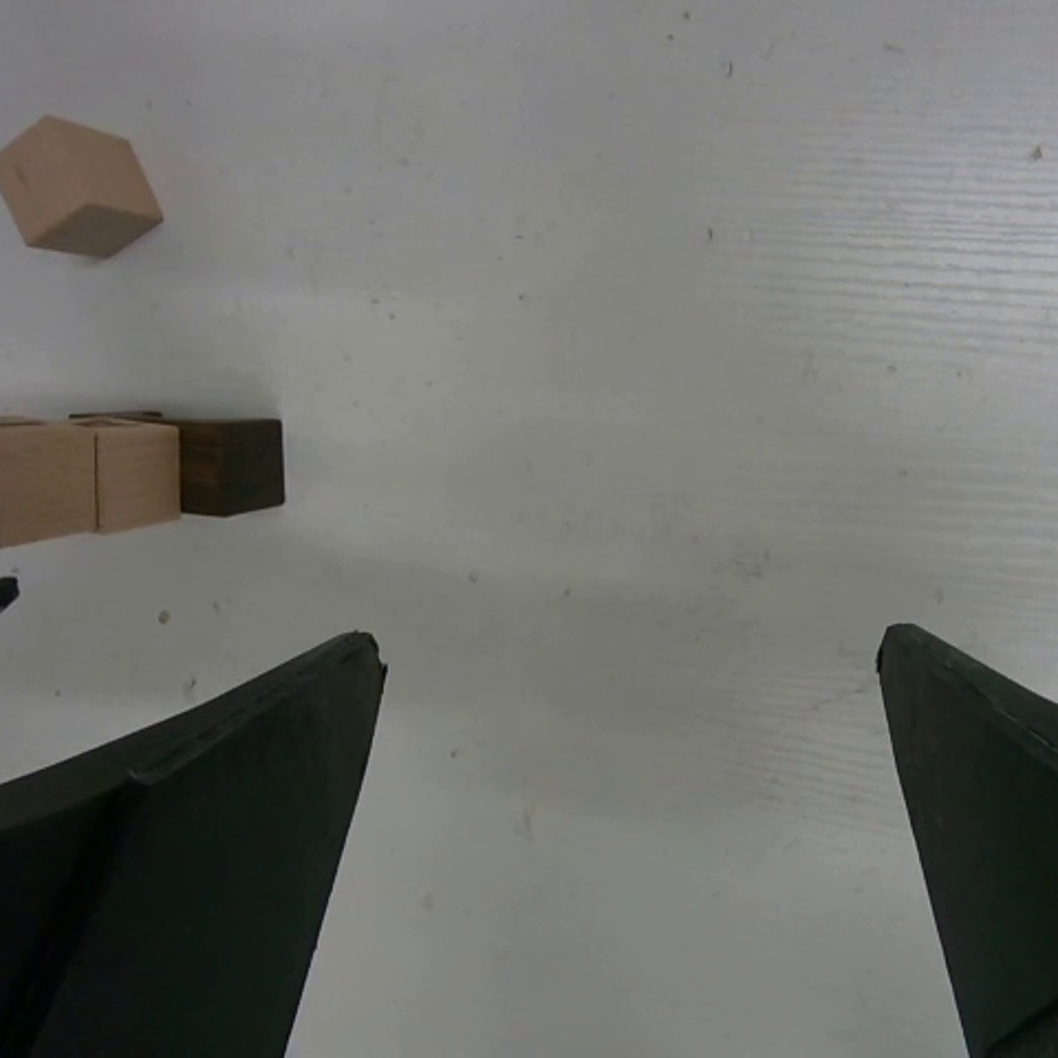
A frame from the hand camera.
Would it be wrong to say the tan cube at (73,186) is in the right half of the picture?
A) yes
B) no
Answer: A) yes
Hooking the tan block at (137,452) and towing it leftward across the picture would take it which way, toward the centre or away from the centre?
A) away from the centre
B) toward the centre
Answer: A) away from the centre
